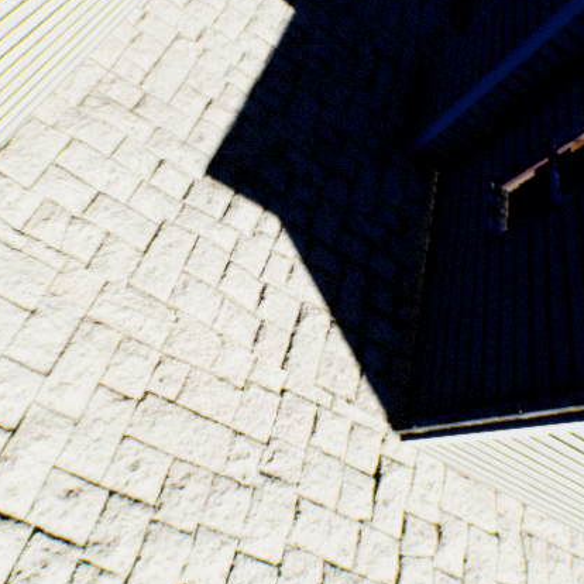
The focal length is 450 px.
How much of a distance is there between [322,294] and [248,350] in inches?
45.0

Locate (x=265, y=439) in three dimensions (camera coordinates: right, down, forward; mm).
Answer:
(-255, 1310, 4218)

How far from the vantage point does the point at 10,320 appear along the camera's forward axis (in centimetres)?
350

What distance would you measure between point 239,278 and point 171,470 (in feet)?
6.16

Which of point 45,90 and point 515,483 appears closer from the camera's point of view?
point 45,90

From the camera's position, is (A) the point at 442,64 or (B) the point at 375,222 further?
(A) the point at 442,64

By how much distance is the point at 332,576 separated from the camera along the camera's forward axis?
4108 mm

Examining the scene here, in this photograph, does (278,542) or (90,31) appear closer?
(278,542)

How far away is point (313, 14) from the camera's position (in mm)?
6981

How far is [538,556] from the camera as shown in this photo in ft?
17.2

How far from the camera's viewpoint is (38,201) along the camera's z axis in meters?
3.91

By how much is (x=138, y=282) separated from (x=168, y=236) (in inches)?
23.4

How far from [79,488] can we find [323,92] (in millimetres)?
5678

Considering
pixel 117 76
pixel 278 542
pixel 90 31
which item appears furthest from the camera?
pixel 117 76

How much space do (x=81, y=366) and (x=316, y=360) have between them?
227 centimetres

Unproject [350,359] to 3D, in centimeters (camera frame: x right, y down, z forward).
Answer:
(60, 69, 497)

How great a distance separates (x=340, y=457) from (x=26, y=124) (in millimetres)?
4432

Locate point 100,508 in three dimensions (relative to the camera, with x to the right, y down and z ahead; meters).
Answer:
(-1.44, 1.59, 3.42)

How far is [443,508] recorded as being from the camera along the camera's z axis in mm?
4892

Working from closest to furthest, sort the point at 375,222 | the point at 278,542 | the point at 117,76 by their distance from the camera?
the point at 278,542, the point at 117,76, the point at 375,222

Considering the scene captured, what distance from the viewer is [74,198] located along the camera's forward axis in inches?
161

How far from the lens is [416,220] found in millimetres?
6310

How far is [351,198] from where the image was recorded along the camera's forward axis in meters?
5.87
